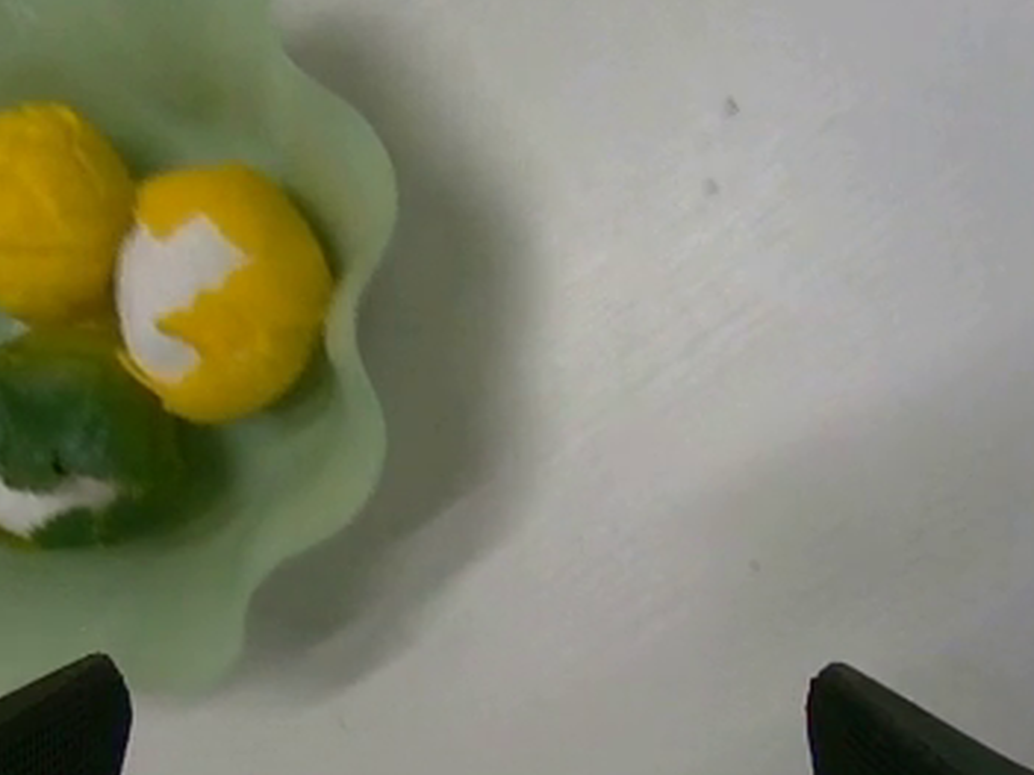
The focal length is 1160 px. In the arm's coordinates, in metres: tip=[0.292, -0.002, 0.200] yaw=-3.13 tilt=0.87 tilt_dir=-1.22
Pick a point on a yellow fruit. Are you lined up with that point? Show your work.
Yellow fruit: at (222, 284)
Spot straight below the gripper: (737, 561)
Offset right in the image ≈ -0.131 m
Offset up in the image ≈ 0.076 m
Image right, in the arm's axes = (cos(yaw), sin(yaw)) = (cos(-3.13), sin(-3.13)) = (-1.000, -0.012)
Image up, in the arm's axes = (-sin(yaw), cos(yaw)) = (0.012, -1.000)
Move = offset right × image right + offset up × image up = -0.131 × (-1.000, -0.012) + 0.076 × (0.012, -1.000) = (0.132, -0.074) m
Target = tip + move = (0.292, -0.002) + (0.132, -0.074) = (0.424, -0.076) m
Length of the move = √(0.132² + (-0.074)²) = 0.151 m
Lined up (within 0.02 m)? 0.151 ≥ 0.02, so no
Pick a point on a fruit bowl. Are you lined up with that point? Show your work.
Fruit bowl: at (136, 27)
Spot straight below the gripper: (737, 561)
Offset right in the image ≈ -0.171 m
Offset up in the image ≈ 0.154 m
Image right, in the arm's axes = (cos(yaw), sin(yaw)) = (cos(-3.13), sin(-3.13)) = (-1.000, -0.012)
Image up, in the arm's axes = (-sin(yaw), cos(yaw)) = (0.012, -1.000)
Move = offset right × image right + offset up × image up = -0.171 × (-1.000, -0.012) + 0.154 × (0.012, -1.000) = (0.173, -0.152) m
Target = tip + move = (0.292, -0.002) + (0.173, -0.152) = (0.465, -0.154) m
Length of the move = √(0.173² + (-0.152)²) = 0.230 m
Lined up (within 0.02 m)? 0.230 ≥ 0.02, so no
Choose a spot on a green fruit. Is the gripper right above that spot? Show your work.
Green fruit: at (57, 455)
Spot straight below the gripper: (737, 561)
Offset right in the image ≈ -0.192 m
Offset up in the image ≈ 0.028 m
Image right, in the arm's axes = (cos(yaw), sin(yaw)) = (cos(-3.13), sin(-3.13)) = (-1.000, -0.012)
Image up, in the arm's axes = (-sin(yaw), cos(yaw)) = (0.012, -1.000)
Move = offset right × image right + offset up × image up = -0.192 × (-1.000, -0.012) + 0.028 × (0.012, -1.000) = (0.192, -0.026) m
Target = tip + move = (0.292, -0.002) + (0.192, -0.026) = (0.484, -0.028) m
Length of the move = √(0.192² + (-0.026)²) = 0.194 m
Lined up (within 0.02 m)? 0.194 ≥ 0.02, so no
